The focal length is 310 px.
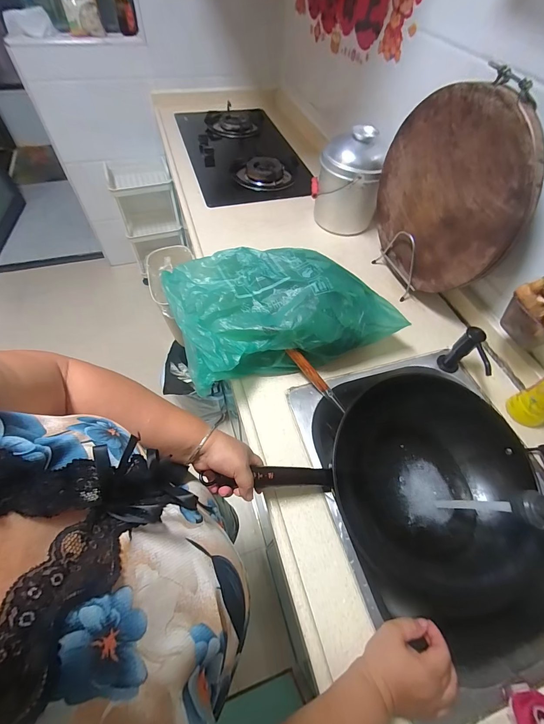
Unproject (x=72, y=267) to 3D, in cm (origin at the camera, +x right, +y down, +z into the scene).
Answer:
(-148.8, -70.7, 229.8)

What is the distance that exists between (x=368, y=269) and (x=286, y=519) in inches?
27.00

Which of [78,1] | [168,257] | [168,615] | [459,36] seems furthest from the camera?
[78,1]

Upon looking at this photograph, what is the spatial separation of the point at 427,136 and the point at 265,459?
0.724 m

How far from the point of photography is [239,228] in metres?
1.045

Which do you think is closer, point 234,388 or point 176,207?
point 234,388

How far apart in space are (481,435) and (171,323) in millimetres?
983

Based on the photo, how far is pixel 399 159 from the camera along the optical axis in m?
0.717

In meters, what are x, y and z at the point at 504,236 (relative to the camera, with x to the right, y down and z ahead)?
(0.405, -0.219, 0.537)

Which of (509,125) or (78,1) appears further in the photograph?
(78,1)

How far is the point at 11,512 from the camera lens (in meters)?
0.189

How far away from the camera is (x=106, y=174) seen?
5.692 feet

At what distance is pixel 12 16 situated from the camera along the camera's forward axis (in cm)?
130.5

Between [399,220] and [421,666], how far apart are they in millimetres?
822

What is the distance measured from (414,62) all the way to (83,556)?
46.52 inches

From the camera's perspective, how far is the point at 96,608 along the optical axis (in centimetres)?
17.8

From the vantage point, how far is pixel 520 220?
51.7 centimetres

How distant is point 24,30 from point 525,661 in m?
2.482

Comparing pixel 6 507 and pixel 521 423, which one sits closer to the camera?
pixel 6 507

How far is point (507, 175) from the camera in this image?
0.510 m

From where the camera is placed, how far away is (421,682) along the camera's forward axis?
35.0 centimetres

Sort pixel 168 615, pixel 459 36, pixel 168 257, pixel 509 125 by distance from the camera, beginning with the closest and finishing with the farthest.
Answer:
pixel 168 615 < pixel 509 125 < pixel 459 36 < pixel 168 257

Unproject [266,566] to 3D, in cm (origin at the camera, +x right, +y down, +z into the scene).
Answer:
(-2.0, 77.4, 117.6)
